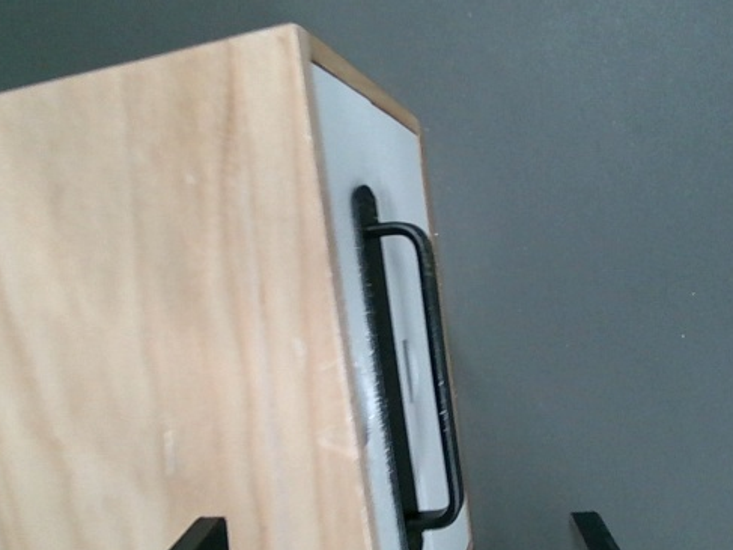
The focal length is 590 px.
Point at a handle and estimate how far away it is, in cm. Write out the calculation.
Location: (414, 522)
Edge pixels: (393, 222), (434, 529)
Size in the image = sqrt((434 - 393)**2 + (529 - 222)**2) = 310 px
Actual size ~ 16.2 cm
Distance = focal length * actual size / size in the image = 590 * 16.2 / 310 = 30.8 cm
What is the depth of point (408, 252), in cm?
34.6
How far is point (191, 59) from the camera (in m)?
0.256
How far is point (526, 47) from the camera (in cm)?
42.3
